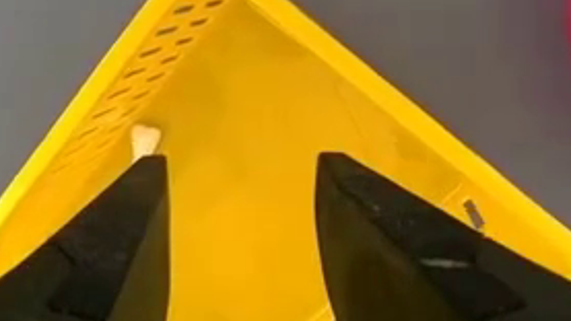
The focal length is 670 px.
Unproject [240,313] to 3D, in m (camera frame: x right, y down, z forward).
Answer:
(-0.016, 0.051, 0.233)

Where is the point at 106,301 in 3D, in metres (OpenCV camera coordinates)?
(-0.016, 0.013, 0.062)

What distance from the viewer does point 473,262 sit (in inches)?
2.94

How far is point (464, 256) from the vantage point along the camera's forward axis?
0.250 feet

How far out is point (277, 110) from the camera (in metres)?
0.207

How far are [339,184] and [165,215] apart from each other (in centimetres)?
2.5

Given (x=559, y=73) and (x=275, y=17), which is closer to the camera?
(x=275, y=17)

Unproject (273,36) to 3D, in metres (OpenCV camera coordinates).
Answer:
(-0.004, -0.037, 0.199)

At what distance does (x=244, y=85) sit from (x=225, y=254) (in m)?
0.058

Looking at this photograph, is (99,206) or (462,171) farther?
(462,171)

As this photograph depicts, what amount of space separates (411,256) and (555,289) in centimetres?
1.4

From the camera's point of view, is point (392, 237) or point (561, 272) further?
point (561, 272)

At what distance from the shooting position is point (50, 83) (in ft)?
0.693

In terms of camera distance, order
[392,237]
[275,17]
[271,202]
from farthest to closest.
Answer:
[271,202] > [275,17] > [392,237]

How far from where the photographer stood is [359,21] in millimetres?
196

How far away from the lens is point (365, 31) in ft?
0.645

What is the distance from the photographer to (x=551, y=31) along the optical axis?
192mm

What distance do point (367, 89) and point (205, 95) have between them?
0.075 metres

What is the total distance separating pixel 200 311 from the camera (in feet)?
0.767

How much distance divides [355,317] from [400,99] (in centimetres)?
6.2

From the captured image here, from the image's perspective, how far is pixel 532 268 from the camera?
0.247 feet

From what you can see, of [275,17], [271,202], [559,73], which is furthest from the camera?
[271,202]
